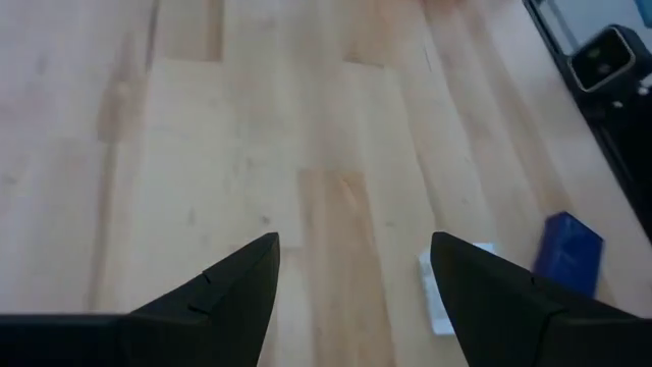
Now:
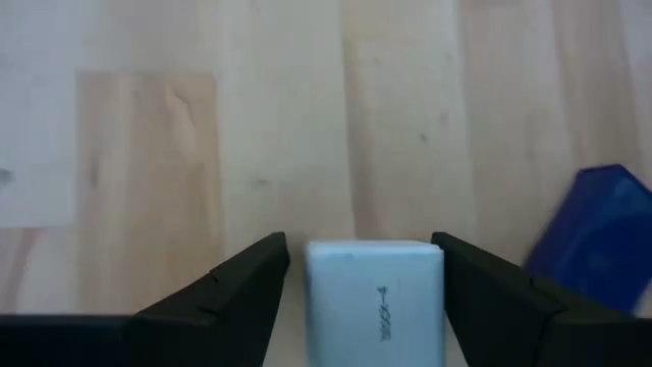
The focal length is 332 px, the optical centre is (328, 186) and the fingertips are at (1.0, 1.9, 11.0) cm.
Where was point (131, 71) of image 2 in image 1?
[321, 168]
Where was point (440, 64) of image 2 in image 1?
[464, 165]
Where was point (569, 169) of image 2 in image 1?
[541, 218]
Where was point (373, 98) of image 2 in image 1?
[436, 181]
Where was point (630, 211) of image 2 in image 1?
[576, 233]
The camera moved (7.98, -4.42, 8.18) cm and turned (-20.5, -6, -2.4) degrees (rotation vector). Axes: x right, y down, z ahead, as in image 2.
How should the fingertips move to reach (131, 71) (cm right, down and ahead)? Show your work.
Match in image 1: (321, 168)
Lens distortion: small
Corrected for the turn = (321, 168) rotated by (20.5, 6, 2.4) degrees = (361, 41)
Parallax in x = 361 - 131 = 230 px
Pixels from centre = 361 - 328 = 33 px
Depth = (focal length * move right - pixels from centre * move ahead) / parallax = (332 * 7.98 - 33 * 8.18) / 230 = (2649.36 - 269.94) / 230 = 2379.42 / 230 = 10.3 cm
Right of the camera = (x - centre x) * depth / focal length = (131 - 328) * 10.3 / 332 = -6.1 cm
Down from the camera = (y - centre y) * depth / focal length = (71 - 186) * 10.3 / 332 = -3.6 cm
Offset = (right, down, depth) - fingertips = (-6.1, -3.6, 10.3) - (1.0, 1.9, 11.0) = (-7.1, -5.5, -0.7) cm
Between the fingers? no
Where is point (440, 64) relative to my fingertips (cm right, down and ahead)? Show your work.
Match in image 1: (464, 165)
Lens distortion: small
Corrected for the turn = (464, 165) rotated by (20.5, 6, 2.4) degrees = (526, 40)
Parallax in x = 526 - 440 = 86 px
Pixels from centre = 526 - 328 = 198 px
Depth = (focal length * move right - pixels from centre * move ahead) / parallax = (332 * 7.98 - 198 * 8.18) / 86 = (2649.36 - 1619.64) / 86 = 1029.72 / 86 = 12.0 cm
Right of the camera = (x - centre x) * depth / focal length = (440 - 328) * 12.0 / 332 = 4.0 cm
Down from the camera = (y - centre y) * depth / focal length = (64 - 186) * 12.0 / 332 = -4.4 cm
Offset = (right, down, depth) - fingertips = (4.0, -4.4, 12.0) - (1.0, 1.9, 11.0) = (3.0, -6.3, 1.0) cm
Between the fingers? no
